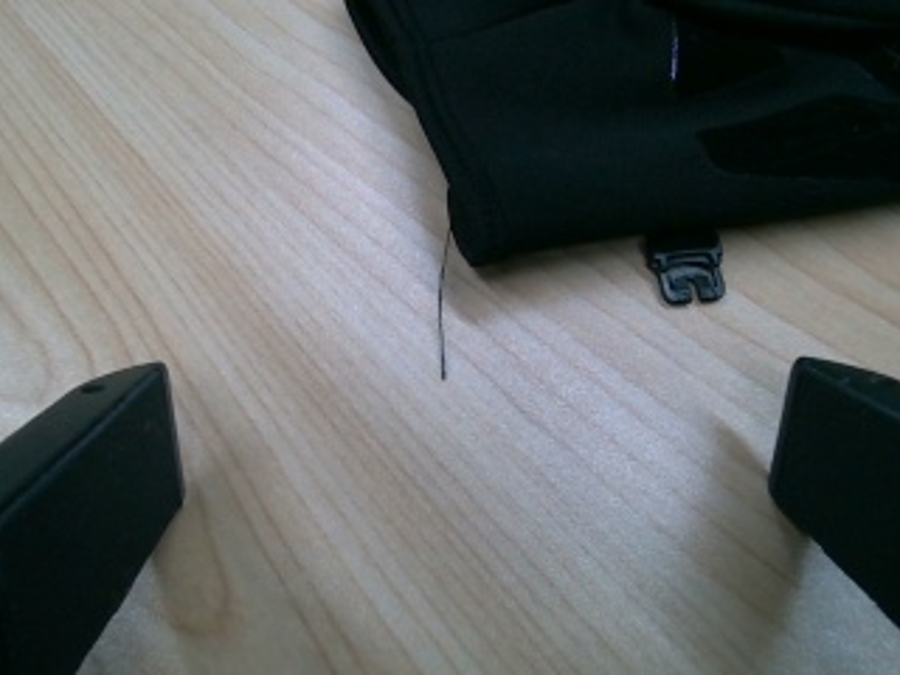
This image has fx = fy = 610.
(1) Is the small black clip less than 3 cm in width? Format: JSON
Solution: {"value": true}
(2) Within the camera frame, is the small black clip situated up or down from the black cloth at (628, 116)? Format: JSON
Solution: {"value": "down"}
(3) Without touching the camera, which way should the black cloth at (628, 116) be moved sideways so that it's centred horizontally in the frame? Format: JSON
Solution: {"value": "left"}
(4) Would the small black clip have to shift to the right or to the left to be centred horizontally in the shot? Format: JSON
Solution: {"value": "left"}
